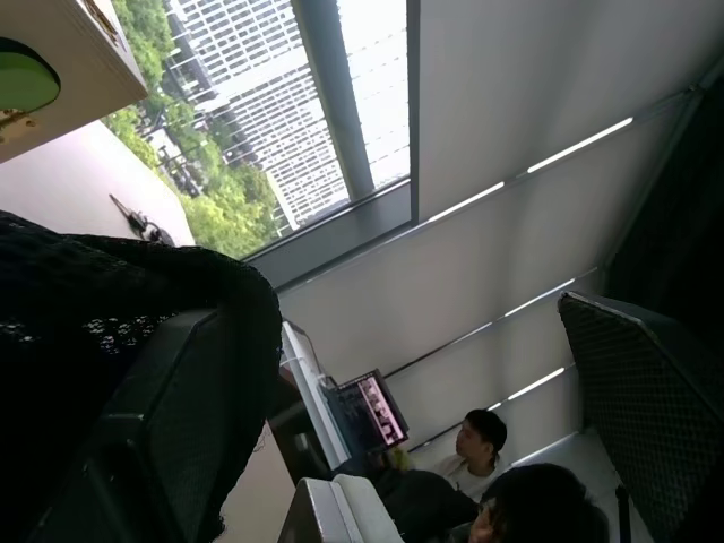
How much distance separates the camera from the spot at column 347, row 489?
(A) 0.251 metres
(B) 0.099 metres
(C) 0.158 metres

(C)

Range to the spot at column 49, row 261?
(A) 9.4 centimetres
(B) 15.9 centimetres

(A)

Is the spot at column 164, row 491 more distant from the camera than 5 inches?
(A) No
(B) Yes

(A)

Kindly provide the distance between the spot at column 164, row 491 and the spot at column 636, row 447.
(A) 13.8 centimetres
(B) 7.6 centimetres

(B)

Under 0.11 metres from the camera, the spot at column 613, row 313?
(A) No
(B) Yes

(B)

